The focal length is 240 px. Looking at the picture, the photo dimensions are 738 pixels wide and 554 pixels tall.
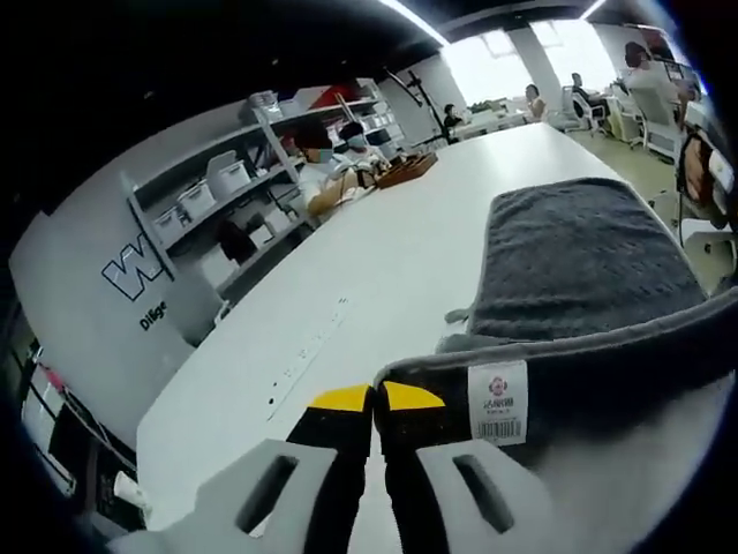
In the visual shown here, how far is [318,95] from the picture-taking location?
11.312 ft

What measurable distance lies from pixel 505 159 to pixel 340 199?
3.107 feet

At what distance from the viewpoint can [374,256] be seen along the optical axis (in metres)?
0.566

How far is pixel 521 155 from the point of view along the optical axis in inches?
27.23

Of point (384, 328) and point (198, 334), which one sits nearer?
point (384, 328)

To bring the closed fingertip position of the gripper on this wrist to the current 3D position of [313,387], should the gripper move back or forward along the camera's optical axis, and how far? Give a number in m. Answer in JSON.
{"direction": "forward", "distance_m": 0.184}

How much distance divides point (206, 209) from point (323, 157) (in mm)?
1117

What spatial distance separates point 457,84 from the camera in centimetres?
374.3

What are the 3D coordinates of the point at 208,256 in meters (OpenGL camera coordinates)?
(-1.563, 0.194, -1.925)

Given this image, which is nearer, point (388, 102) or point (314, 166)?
point (314, 166)

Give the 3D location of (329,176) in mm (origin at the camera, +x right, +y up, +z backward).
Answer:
(-284, 656, -1469)

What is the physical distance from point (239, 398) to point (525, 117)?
3.674 metres

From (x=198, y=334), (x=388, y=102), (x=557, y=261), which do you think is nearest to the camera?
(x=557, y=261)

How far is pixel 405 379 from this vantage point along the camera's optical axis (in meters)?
0.131

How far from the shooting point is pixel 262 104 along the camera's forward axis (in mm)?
2079

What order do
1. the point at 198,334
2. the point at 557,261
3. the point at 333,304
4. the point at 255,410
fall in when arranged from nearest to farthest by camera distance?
the point at 557,261 → the point at 255,410 → the point at 333,304 → the point at 198,334

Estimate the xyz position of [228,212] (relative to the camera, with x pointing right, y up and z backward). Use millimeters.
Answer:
(-1654, 737, -2378)

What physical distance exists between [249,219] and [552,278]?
296.7 cm

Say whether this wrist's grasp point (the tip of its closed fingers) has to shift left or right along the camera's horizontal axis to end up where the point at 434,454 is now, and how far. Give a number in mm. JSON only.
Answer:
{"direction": "right", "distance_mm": 21}

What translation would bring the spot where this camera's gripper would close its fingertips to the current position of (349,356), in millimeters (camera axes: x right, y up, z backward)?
(-30, -60, -206)

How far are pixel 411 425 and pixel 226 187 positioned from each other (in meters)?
2.299

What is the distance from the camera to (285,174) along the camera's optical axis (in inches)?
111.86

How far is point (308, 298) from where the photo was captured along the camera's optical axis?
22.18 inches

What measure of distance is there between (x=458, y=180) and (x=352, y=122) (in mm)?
1784

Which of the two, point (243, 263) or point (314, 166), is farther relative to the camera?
point (243, 263)

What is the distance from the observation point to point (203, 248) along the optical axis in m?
2.135

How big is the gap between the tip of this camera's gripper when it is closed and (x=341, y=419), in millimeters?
45
